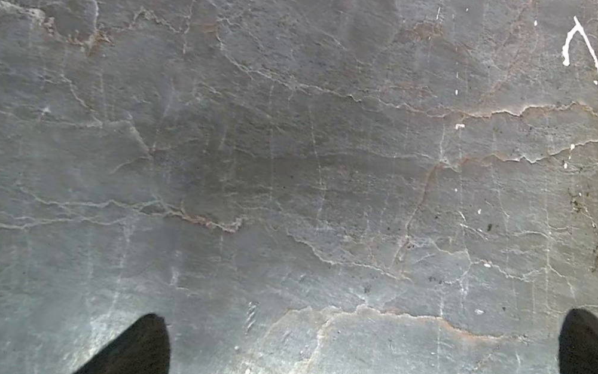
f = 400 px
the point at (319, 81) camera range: 16 centimeters
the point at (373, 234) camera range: 17 centimeters
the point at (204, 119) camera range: 16 centimeters
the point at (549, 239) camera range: 18 centimeters
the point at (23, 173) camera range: 15 centimeters
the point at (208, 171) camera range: 16 centimeters
